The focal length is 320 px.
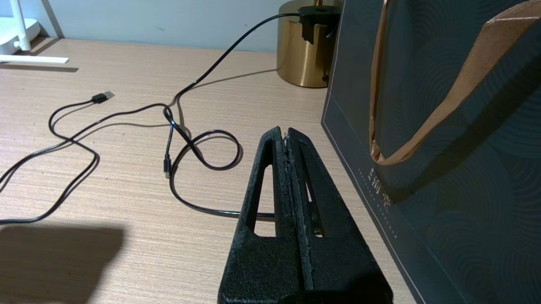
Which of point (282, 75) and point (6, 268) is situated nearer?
point (6, 268)

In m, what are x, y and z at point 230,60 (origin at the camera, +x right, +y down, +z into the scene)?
(-0.078, -0.179, 0.624)

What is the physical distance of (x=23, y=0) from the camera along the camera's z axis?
61.8cm

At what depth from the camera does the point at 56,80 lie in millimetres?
546

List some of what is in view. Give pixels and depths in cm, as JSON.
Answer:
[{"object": "dark paper bag", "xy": [460, 119], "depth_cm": 22.3}]

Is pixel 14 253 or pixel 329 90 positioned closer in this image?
pixel 14 253

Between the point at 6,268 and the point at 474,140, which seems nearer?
the point at 474,140

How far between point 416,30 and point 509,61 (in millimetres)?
83

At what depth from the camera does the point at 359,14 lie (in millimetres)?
328

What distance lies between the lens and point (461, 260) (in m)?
0.245

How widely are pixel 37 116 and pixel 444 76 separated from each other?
0.537 m

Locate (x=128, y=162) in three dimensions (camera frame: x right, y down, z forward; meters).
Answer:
(-0.188, 0.014, 0.415)

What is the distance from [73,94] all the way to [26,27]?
0.234m

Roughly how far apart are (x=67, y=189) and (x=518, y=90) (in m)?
0.438

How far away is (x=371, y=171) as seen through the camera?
14.48 inches

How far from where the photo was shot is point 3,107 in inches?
19.07

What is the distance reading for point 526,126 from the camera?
0.178 meters

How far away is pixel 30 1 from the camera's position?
61.9cm
